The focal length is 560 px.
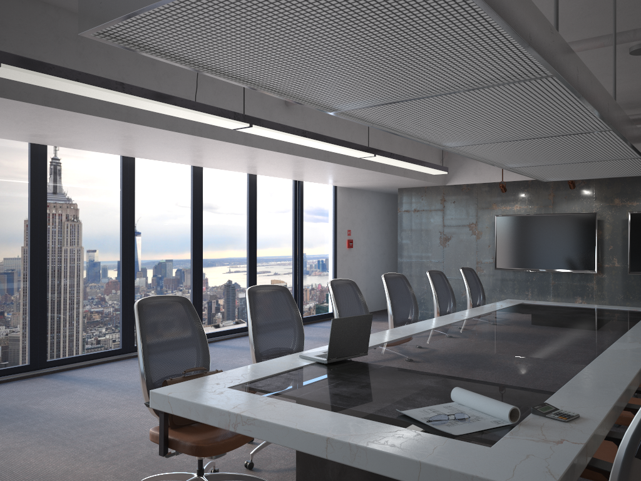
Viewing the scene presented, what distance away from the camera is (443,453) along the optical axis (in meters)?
1.95

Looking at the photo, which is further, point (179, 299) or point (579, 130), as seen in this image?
point (579, 130)

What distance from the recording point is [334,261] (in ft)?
35.2

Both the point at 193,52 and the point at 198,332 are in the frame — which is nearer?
the point at 193,52

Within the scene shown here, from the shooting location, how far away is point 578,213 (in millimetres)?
8839

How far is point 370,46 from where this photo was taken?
2.33m

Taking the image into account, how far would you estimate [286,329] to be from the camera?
412cm

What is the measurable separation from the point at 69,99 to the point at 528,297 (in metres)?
7.73

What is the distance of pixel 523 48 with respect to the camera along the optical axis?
2.36 meters

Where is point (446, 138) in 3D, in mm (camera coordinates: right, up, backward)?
(1005, 811, -4424)

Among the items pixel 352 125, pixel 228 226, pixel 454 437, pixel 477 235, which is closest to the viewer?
pixel 454 437

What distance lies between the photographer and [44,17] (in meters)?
4.31

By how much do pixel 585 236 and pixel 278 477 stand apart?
23.2 ft

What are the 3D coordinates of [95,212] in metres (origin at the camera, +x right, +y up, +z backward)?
(-2.75, 0.34, -6.78)

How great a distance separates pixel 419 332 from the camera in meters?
4.56

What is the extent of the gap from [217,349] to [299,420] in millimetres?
5592

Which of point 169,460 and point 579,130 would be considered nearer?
point 169,460

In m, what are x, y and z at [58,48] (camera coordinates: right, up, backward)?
(-2.08, 1.52, -4.40)

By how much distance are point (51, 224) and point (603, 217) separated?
25.9ft

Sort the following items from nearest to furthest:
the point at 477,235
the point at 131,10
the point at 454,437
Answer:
1. the point at 131,10
2. the point at 454,437
3. the point at 477,235

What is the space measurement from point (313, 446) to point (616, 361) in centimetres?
229

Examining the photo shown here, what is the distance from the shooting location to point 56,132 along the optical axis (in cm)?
536

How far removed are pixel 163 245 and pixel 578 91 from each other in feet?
19.3
